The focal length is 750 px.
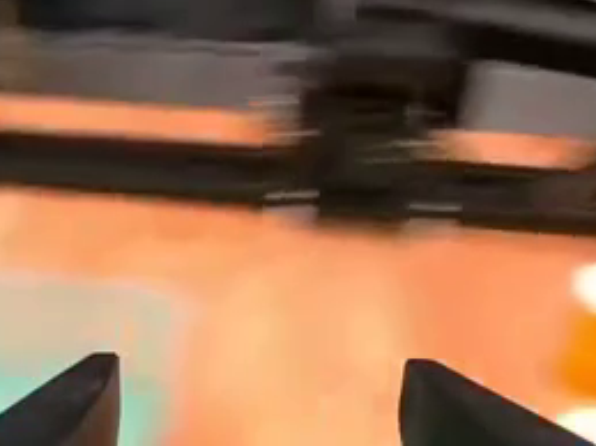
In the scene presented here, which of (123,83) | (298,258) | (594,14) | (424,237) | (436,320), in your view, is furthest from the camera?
(123,83)

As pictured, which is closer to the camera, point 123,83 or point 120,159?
point 120,159

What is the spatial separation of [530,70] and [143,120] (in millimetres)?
490

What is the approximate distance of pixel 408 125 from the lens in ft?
1.911

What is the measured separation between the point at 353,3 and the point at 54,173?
267 millimetres

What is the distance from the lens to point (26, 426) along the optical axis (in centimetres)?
7.6

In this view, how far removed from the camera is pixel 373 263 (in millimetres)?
552

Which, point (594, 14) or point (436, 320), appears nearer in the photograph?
point (436, 320)

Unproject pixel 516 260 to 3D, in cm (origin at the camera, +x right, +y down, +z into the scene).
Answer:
(15.8, 2.9, 57.3)

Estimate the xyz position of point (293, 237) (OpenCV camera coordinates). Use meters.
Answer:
(-0.005, 0.012, 0.572)

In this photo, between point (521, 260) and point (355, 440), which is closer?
point (355, 440)

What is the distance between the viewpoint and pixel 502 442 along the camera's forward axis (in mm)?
79

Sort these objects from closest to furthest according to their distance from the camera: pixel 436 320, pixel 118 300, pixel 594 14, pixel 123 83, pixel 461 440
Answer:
pixel 461 440
pixel 118 300
pixel 436 320
pixel 594 14
pixel 123 83

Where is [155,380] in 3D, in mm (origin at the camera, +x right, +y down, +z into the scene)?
(-84, 93, 428)

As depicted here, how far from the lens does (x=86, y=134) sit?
652mm

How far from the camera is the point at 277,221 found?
1.932 feet

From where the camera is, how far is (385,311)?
0.505m

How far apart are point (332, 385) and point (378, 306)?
8.5 centimetres

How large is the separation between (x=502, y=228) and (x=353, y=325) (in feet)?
0.599

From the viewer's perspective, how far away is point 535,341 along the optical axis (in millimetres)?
495

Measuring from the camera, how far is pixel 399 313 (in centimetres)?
50.4

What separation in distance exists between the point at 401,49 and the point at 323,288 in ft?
0.562
